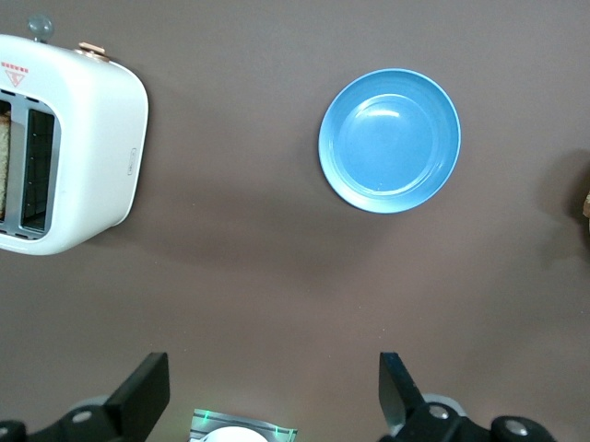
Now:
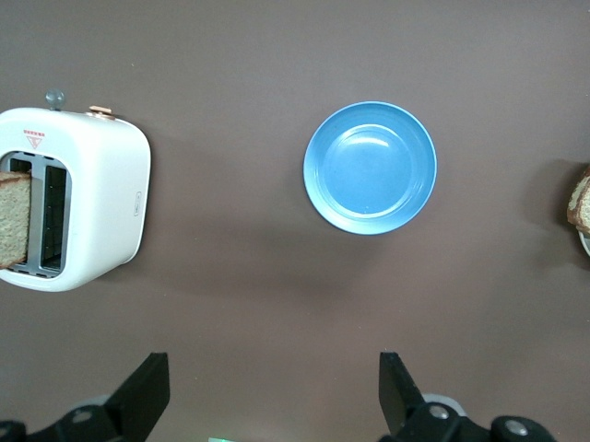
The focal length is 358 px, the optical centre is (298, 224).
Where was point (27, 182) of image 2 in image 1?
[5, 127]
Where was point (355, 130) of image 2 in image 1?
[377, 99]
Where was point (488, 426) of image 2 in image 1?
on the gripper
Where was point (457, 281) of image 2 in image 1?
[463, 266]
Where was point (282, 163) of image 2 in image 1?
[294, 129]
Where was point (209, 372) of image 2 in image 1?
[199, 344]
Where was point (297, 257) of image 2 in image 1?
[301, 231]
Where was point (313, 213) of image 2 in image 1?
[325, 186]
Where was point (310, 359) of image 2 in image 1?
[305, 336]
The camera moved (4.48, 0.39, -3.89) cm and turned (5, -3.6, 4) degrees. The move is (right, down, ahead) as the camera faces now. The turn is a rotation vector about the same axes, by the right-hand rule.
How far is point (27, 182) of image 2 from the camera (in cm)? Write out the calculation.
In image 1: (5, 127)
Lens distortion: small
With the camera's turn undone = (5, 127) rotated by (-5, 3.6, -4) degrees = (41, 182)
Parallax in x = 41 - 27 = 14 px
Pixels from centre = 41 - 298 = -257 px
Depth = (focal length * move right - pixels from centre * move ahead) / parallax = (358 * 4.48 - (-257) * (-3.89)) / 14 = (1603.84 - 999.73) / 14 = 604.11 / 14 = 43.2 cm
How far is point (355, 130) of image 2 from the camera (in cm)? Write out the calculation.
In image 1: (377, 99)
Lens distortion: small
With the camera's turn undone = (377, 99) rotated by (-5, 3.6, -4) degrees = (391, 126)
Parallax in x = 391 - 355 = 36 px
Pixels from centre = 391 - 298 = 93 px
Depth = (focal length * move right - pixels from centre * move ahead) / parallax = (358 * 4.48 - 93 * (-3.89)) / 36 = (1603.84 - (-361.77)) / 36 = 1965.61 / 36 = 54.6 cm
